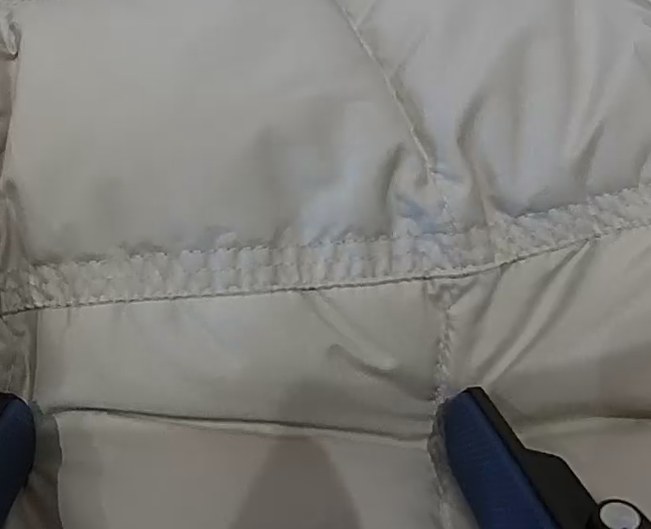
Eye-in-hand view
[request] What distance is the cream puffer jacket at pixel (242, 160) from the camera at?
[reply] The depth is 0.103 meters.
